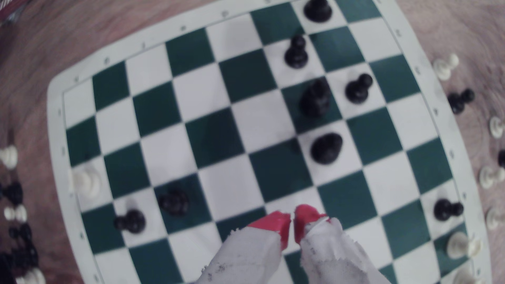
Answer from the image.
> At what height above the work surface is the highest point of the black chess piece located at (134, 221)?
1 inch
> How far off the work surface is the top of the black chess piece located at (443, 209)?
1 inch
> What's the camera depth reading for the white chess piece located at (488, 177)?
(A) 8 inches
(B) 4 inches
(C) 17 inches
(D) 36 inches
(A) 8 inches
